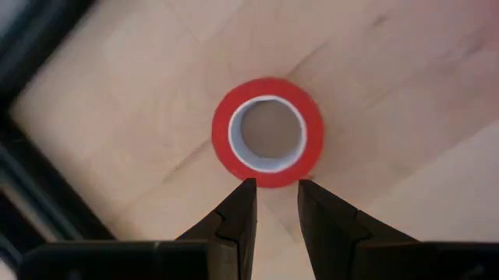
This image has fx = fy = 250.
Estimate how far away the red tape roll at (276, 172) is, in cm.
14.0
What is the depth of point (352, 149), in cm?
15.5
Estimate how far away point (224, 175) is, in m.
0.173
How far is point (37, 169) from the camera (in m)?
0.185
